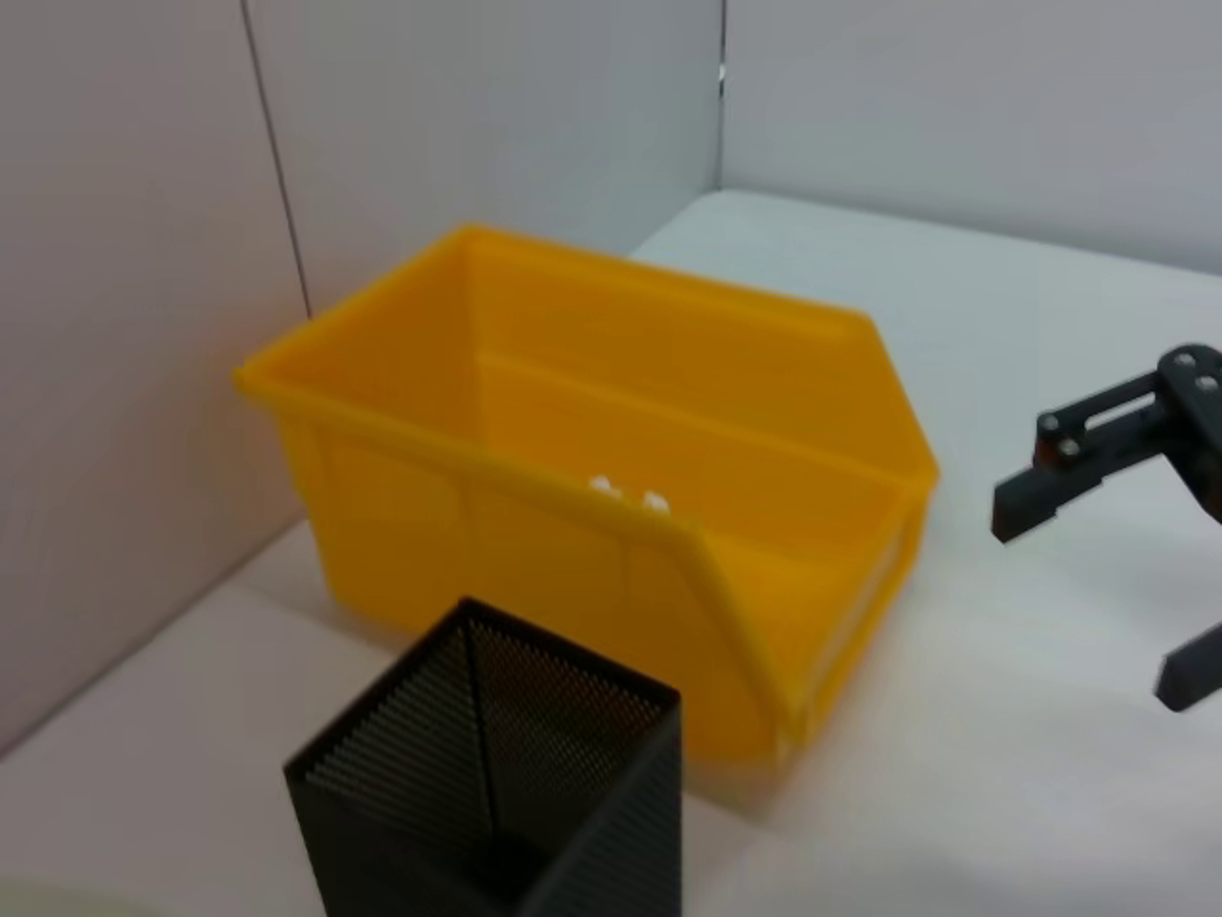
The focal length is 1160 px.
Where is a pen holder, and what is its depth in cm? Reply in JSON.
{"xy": [499, 784], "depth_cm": 36.2}
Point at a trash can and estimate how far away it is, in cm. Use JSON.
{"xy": [575, 497], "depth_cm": 35.3}
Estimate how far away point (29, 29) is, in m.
0.354
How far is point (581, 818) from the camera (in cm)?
34.8
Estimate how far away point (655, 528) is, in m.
0.341
